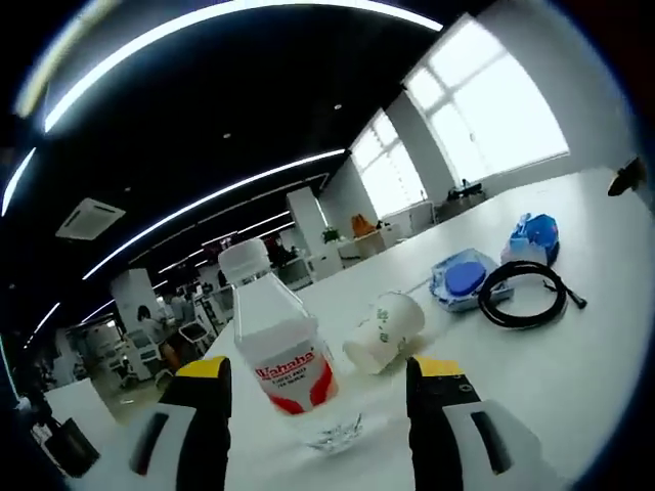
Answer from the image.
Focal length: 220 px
Input: I'm wondering how far pixel 467,189 is from pixel 302,209. (Unit: m) Use a full sentence.
Output: A string stretched from pixel 302,209 to pixel 467,189 would measure 3.71 metres.
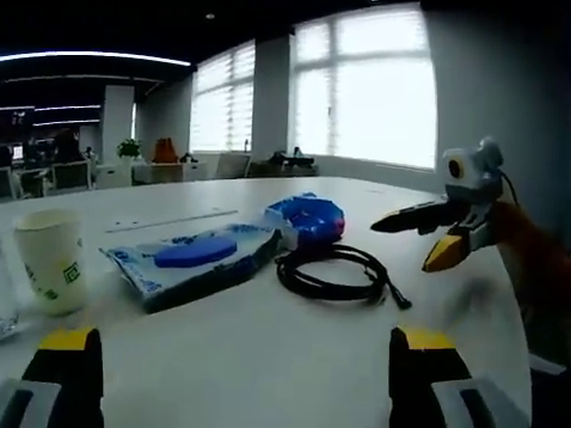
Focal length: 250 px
Input: I'm wondering how far the paper cup at 53,261 is from pixel 259,80. (Unit: m) Use a full sentence.
Output: A string stretched from pixel 259,80 to the paper cup at 53,261 would measure 3.44 metres.
